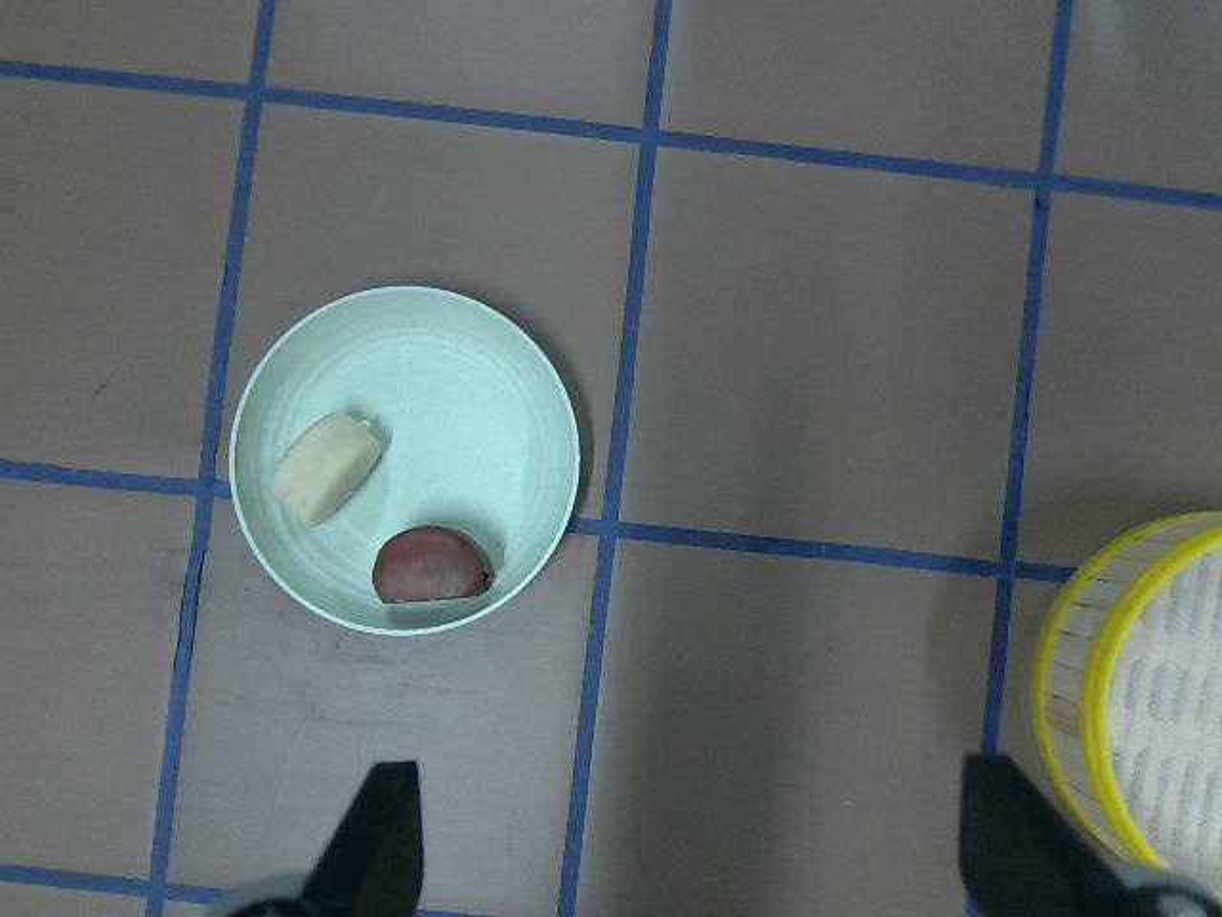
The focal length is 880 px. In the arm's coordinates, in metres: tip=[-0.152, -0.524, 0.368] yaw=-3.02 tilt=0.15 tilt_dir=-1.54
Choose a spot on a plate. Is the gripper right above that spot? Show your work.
Plate: pixel (442, 365)
Spot straight below the gripper: (629, 585)
Error right in the picture ≈ -0.113 m
Error up in the picture ≈ 0.134 m
Picture right, in the arm's axes = (cos(yaw), sin(yaw)) = (cos(-3.02), sin(-3.02)) = (-0.993, -0.121)
Picture up, in the arm's axes = (-sin(yaw), cos(yaw)) = (0.121, -0.993)
Move = error right × picture right + error up × picture up = -0.113 × (-0.993, -0.121) + 0.134 × (0.121, -0.993) = (0.128, -0.119) m
Target = tip + move = (-0.152, -0.524) + (0.128, -0.119) = (-0.024, -0.643) m
Length of the move = √(0.128² + (-0.119)²) = 0.175 m
Lined up (within 0.02 m)? 0.175 ≥ 0.02, so no
